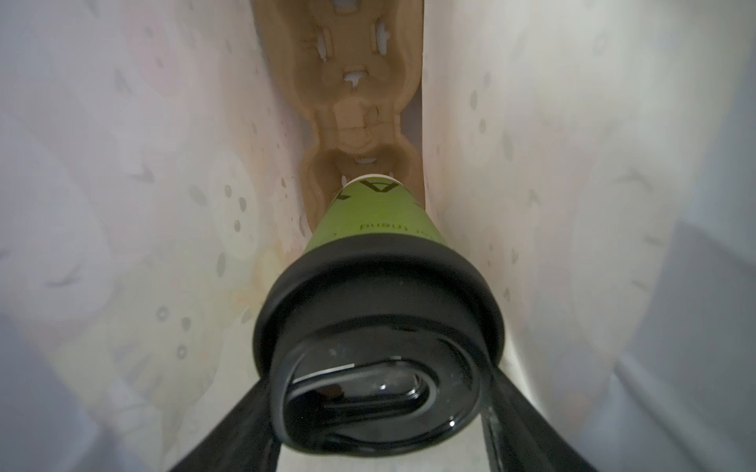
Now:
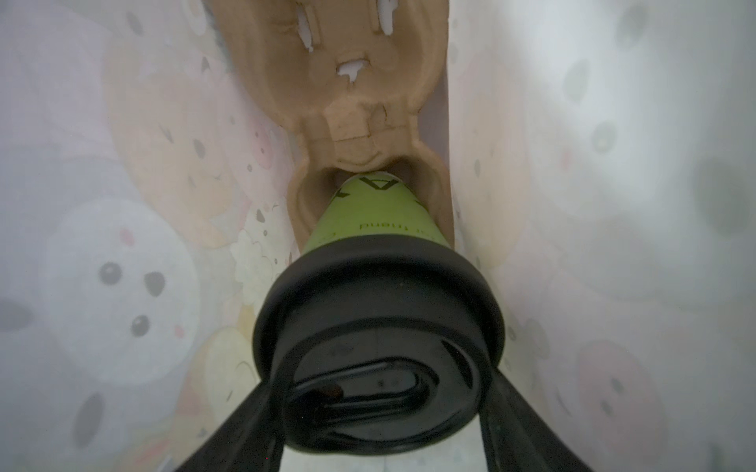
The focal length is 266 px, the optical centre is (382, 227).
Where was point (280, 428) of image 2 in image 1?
on the gripper
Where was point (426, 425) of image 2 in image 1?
on the gripper
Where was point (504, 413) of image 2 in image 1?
on the gripper
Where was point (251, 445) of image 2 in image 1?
on the gripper
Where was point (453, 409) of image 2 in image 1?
on the gripper
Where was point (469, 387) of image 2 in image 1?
on the gripper
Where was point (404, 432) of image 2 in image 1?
on the gripper
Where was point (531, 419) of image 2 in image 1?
on the gripper
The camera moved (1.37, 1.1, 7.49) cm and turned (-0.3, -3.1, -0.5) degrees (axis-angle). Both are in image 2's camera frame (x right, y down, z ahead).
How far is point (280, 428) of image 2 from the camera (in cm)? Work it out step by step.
In image 1: it moves with the camera, so can't triangulate
Estimated depth ≈ 7.9 cm
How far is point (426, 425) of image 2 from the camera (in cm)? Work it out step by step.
In image 1: it moves with the camera, so can't triangulate
Estimated depth ≈ 8.6 cm
